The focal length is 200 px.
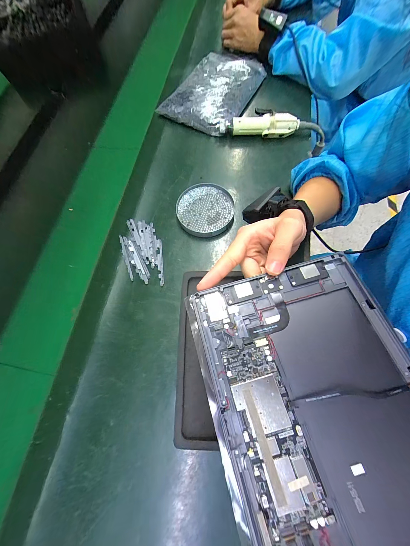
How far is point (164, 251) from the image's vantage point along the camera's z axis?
0.388 metres

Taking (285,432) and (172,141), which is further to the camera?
(172,141)

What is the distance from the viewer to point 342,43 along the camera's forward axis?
0.457 meters

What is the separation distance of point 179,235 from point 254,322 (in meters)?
0.257

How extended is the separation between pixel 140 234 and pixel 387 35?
66.1 cm

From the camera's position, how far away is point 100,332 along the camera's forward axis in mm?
341

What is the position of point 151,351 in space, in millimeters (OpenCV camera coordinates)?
(-87, 129, 330)

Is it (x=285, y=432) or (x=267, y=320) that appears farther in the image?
(x=267, y=320)

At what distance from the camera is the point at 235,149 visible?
1.564ft

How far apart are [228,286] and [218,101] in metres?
0.505

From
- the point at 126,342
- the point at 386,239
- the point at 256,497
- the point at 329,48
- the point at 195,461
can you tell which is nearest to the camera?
the point at 256,497

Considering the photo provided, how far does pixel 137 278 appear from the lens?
0.370m

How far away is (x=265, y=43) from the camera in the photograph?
550 mm

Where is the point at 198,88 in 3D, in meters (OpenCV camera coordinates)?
(-0.015, -0.447, 0.488)

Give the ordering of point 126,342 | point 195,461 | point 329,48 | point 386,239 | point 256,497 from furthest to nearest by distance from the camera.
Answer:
point 329,48 > point 386,239 > point 126,342 > point 195,461 > point 256,497

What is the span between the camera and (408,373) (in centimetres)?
16.9

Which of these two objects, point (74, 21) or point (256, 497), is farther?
point (74, 21)

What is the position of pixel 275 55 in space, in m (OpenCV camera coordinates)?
(0.183, -0.563, 0.520)

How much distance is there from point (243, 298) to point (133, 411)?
0.253 m

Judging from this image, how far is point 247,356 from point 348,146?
0.355 m

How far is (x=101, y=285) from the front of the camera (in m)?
0.365

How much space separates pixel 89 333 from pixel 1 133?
2.552 feet

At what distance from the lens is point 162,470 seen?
0.275 metres
